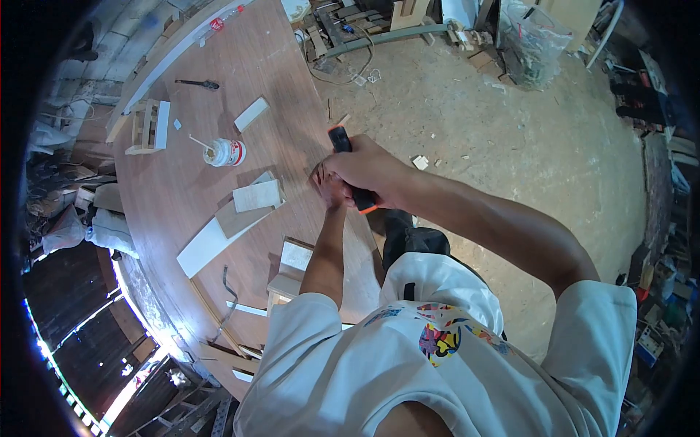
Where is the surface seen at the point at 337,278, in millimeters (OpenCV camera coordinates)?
(-46, 98, 410)

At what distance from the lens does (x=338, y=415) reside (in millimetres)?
156

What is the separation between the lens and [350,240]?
652 millimetres

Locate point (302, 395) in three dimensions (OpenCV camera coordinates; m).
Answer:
(-0.062, 0.175, 0.176)

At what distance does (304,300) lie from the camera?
0.33 m

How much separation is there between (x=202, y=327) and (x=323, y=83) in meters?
1.54

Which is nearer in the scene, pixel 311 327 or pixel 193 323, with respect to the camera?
pixel 311 327

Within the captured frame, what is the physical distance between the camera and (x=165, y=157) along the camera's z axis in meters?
0.63

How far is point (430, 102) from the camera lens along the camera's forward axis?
1.19 meters

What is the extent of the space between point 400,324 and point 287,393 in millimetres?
161

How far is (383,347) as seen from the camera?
0.23 metres

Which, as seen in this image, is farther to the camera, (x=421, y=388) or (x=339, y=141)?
(x=339, y=141)

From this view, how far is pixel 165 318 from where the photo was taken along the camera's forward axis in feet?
5.88

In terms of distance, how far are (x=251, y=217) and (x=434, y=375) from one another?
623mm

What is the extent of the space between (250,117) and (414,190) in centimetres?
59.8

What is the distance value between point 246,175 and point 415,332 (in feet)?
2.06

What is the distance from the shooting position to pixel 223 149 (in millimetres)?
486

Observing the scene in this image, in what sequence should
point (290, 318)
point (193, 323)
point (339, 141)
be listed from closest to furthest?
1. point (339, 141)
2. point (290, 318)
3. point (193, 323)

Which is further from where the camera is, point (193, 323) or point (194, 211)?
point (193, 323)

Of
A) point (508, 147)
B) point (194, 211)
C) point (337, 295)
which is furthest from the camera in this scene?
point (508, 147)

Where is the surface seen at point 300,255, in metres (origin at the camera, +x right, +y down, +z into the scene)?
(-0.182, 0.088, 0.647)

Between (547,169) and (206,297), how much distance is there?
7.460 ft

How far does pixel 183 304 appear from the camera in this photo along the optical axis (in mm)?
771
